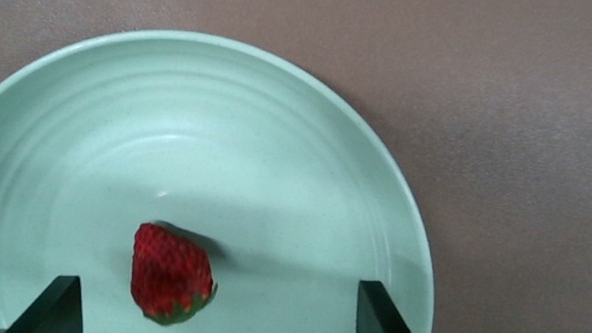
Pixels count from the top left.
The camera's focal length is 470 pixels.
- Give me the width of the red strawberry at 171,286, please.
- 3.0 cm
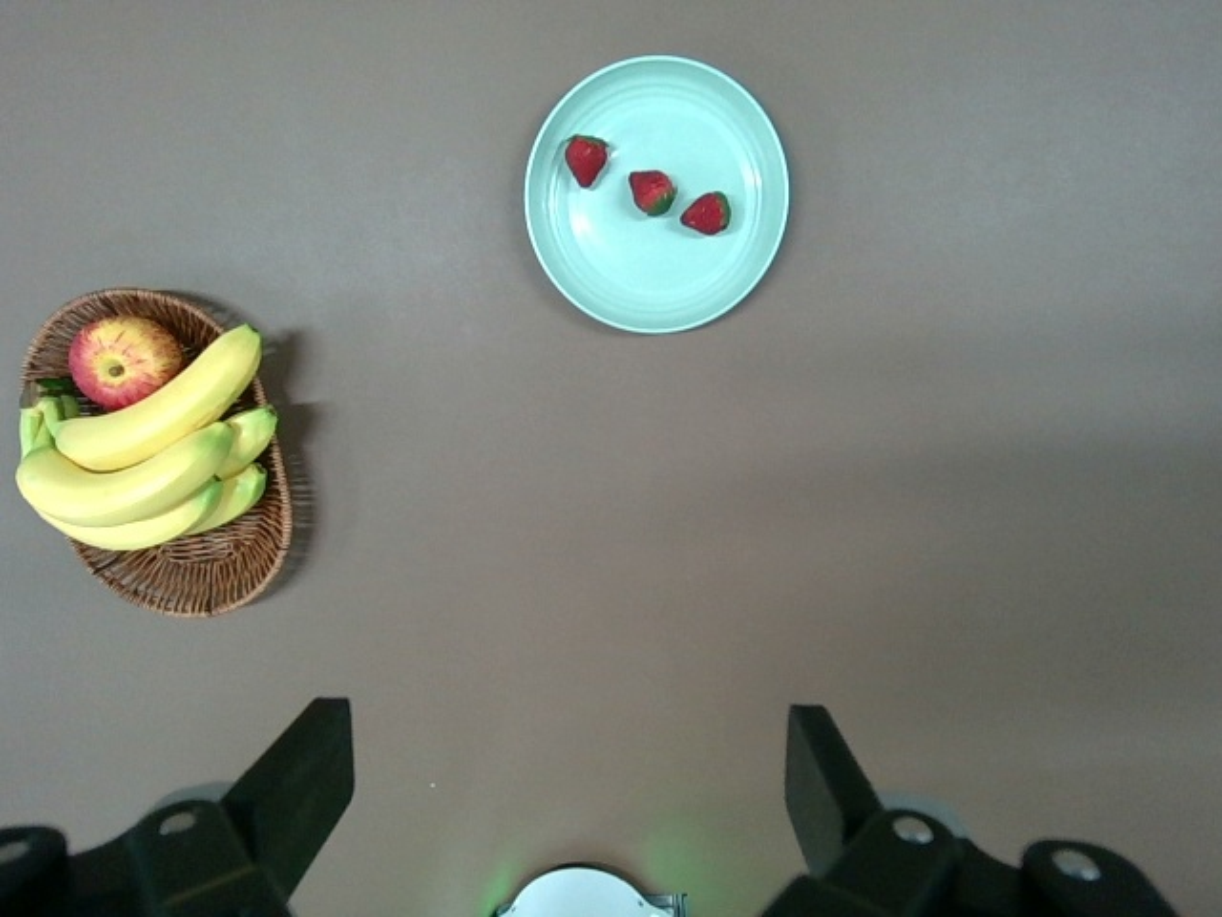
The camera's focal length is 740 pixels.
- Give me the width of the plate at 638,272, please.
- 19.7 cm
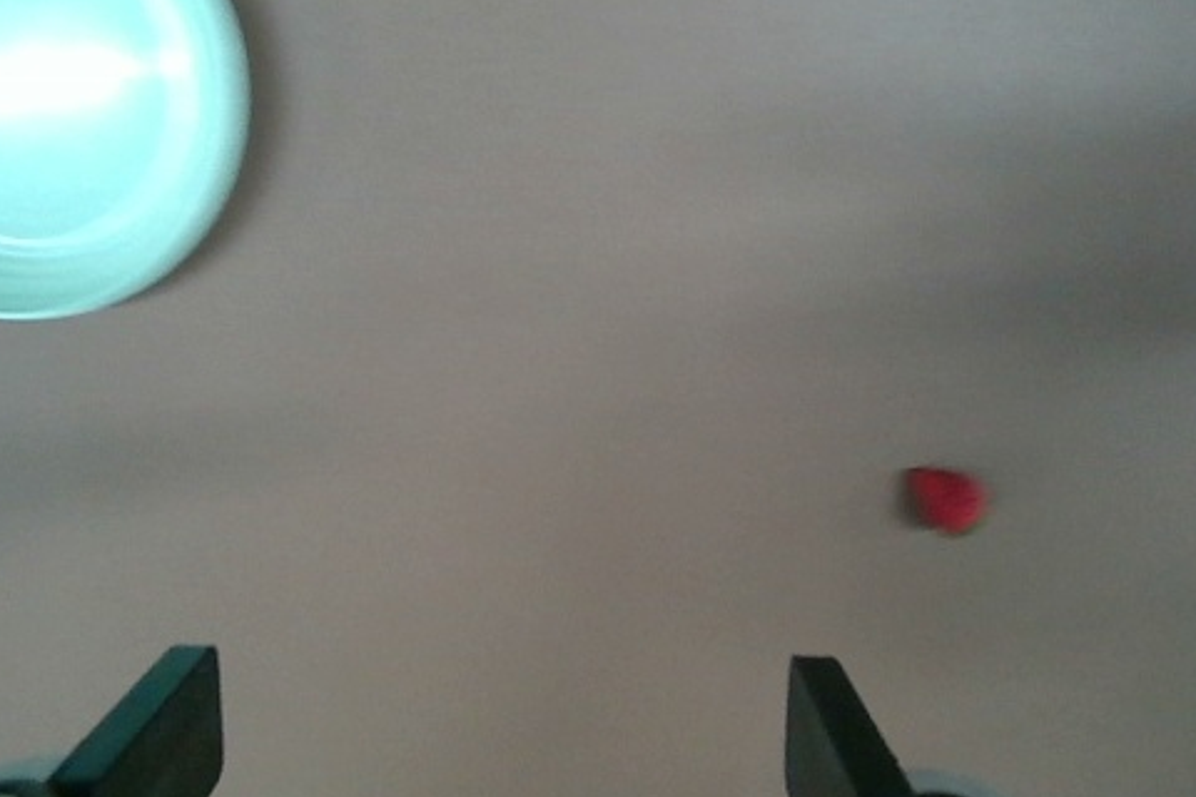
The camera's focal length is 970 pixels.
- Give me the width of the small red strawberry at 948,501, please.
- 3.6 cm
